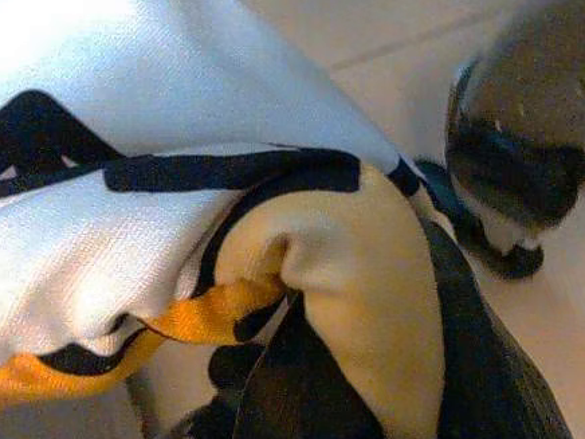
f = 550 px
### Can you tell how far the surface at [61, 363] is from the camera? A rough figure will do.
The depth is 3 in.

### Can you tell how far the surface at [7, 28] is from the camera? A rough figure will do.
The depth is 4 in.

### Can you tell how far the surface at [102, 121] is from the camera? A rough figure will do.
The depth is 4 in.

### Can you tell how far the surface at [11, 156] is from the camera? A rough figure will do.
The depth is 4 in.

